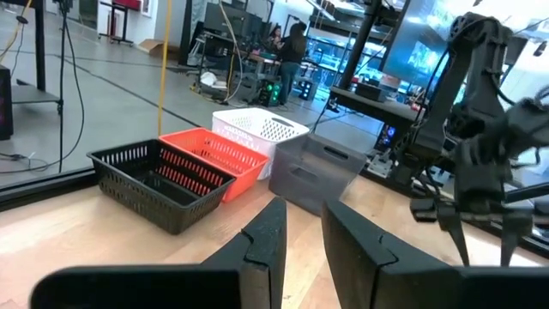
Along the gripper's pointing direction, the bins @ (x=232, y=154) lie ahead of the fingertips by 37.7 cm.
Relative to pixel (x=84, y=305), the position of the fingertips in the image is higher.
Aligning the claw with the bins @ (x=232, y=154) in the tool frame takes 9.2 cm to the left and 11.2 cm down.
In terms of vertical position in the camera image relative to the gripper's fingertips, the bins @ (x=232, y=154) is further up.
